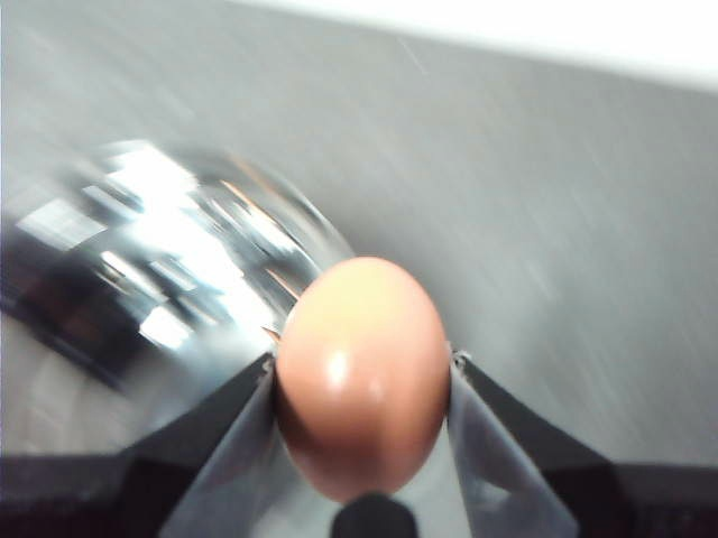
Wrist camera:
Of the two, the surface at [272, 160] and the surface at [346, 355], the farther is the surface at [272, 160].
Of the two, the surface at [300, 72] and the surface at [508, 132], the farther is the surface at [300, 72].
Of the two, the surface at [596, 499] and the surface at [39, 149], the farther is the surface at [39, 149].
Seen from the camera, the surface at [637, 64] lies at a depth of 19.3 in.
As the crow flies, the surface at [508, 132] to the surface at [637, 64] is 6.0 in.
